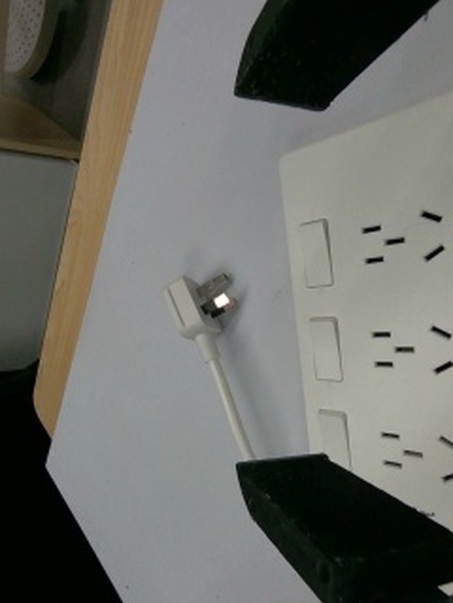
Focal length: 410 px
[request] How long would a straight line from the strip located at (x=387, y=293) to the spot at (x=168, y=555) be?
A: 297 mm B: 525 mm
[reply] A
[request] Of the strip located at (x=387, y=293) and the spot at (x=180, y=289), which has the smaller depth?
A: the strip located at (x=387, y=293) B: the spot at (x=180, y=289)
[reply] A
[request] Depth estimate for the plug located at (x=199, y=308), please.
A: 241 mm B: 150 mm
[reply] A
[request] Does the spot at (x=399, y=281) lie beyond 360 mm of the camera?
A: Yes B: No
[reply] B
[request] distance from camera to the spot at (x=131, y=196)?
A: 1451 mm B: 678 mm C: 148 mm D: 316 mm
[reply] D
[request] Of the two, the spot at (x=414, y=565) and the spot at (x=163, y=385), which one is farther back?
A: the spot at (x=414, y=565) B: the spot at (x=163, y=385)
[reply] B
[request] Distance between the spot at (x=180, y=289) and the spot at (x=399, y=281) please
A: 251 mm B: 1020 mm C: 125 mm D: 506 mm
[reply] C
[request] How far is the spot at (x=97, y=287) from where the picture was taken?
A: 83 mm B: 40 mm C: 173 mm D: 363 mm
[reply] D
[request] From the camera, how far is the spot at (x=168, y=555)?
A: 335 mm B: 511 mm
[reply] A
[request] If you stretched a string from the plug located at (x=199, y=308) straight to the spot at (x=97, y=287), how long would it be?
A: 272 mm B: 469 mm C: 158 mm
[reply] C
